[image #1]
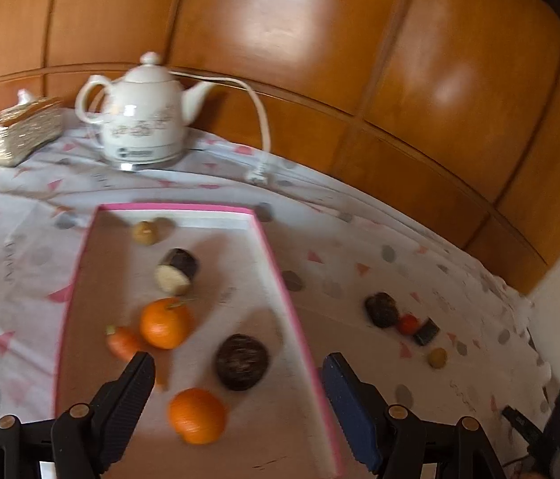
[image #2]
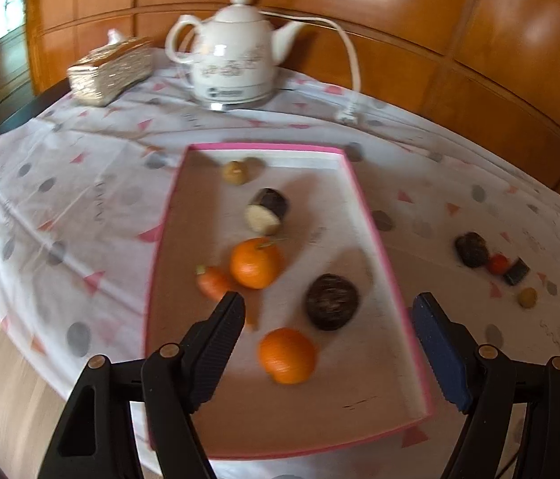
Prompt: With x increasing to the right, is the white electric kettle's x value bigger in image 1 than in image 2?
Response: No.

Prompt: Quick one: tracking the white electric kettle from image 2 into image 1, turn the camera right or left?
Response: Left.

